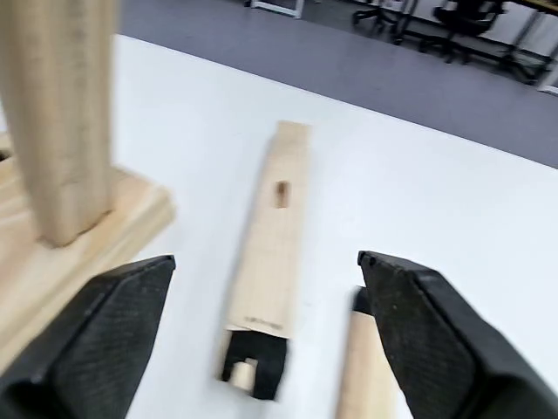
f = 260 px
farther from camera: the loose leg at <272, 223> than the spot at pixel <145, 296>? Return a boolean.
True
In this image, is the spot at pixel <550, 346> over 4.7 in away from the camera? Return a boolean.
True
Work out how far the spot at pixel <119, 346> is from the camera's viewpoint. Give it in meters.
Approximately 0.065 m
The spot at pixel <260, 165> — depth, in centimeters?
Approximately 23.8 cm
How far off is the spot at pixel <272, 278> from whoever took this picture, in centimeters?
Approximately 15.9 cm
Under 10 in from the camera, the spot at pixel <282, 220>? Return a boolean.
True
